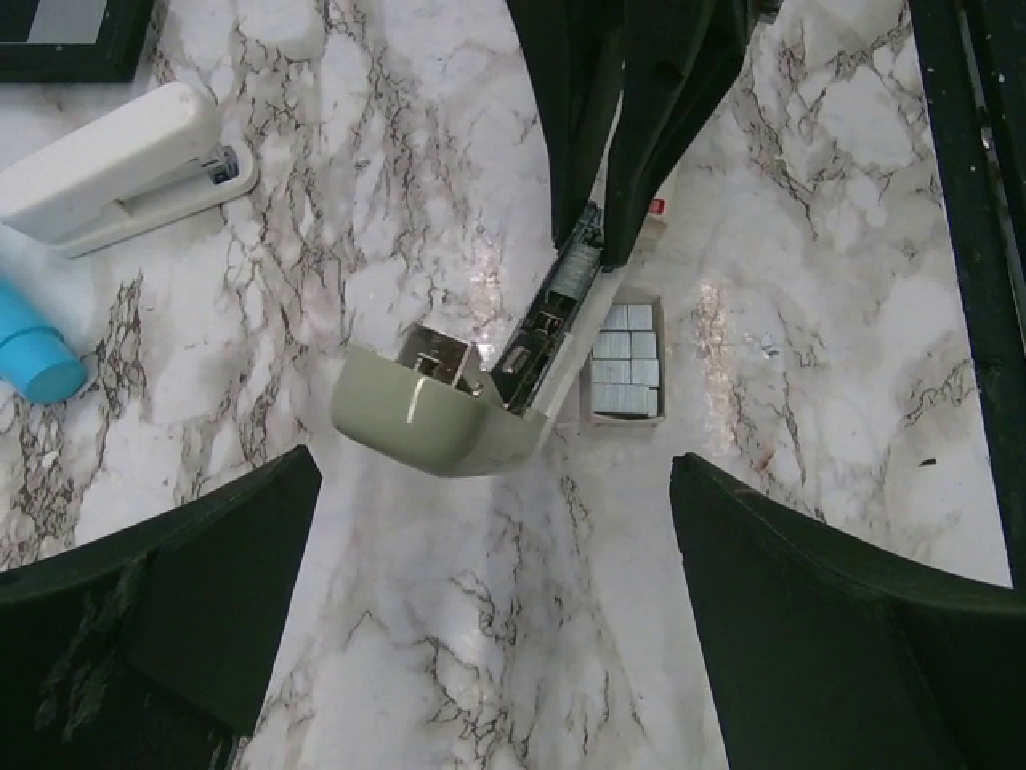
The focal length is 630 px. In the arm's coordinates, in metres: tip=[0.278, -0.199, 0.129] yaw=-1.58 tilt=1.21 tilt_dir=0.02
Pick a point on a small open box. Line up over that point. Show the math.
Small open box: pixel (626, 361)
Spot straight below the gripper: (526, 530)
Offset right in the image: about 0.043 m
Offset up in the image: about 0.067 m
Image right, in the arm's axes = (cos(yaw), sin(yaw)) = (cos(-1.58), sin(-1.58)) = (-0.009, -1.000)
Image up, in the arm's axes = (-sin(yaw), cos(yaw)) = (1.000, -0.009)
Move = offset right * image right + offset up * image up = 0.043 * (-0.009, -1.000) + 0.067 * (1.000, -0.009) = (0.067, -0.044) m
Goal = tip + move = (0.278, -0.199) + (0.067, -0.044) = (0.345, -0.243) m
Distance to move = sqrt(0.067^2 + (-0.044)^2) = 0.080 m
Lined up already (within 0.02 m)? 0.080 >= 0.02, so no
